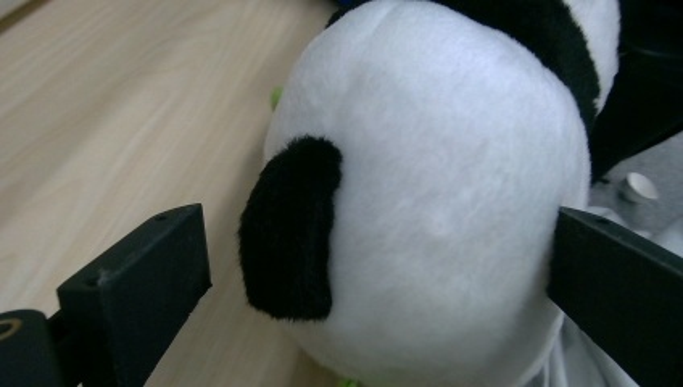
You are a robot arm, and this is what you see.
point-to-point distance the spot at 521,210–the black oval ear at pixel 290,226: 64 mm
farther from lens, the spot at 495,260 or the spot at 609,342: the spot at 495,260
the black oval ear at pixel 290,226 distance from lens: 91 mm
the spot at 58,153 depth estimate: 174 mm
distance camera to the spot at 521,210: 97 mm
